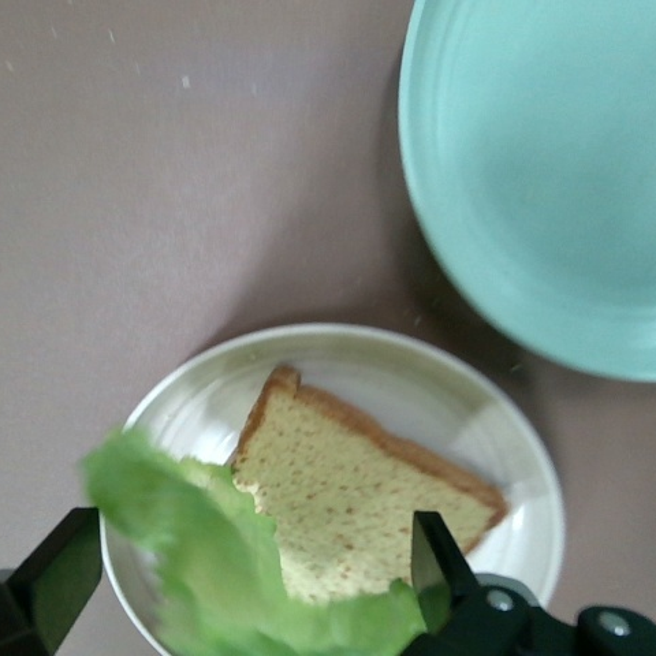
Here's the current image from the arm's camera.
Direction check: does moving the mint-green plate seen at 565,126 to the crinkled green lettuce leaf seen at 182,509 mean going left or right in the image?
left
which way does the mint-green plate seen at 565,126 move in the image to get to the crinkled green lettuce leaf seen at 182,509, up or down?
down
Looking at this image, if the gripper moves 1 inch forward, will the fingertips stop short of the mint-green plate seen at 565,126?
yes
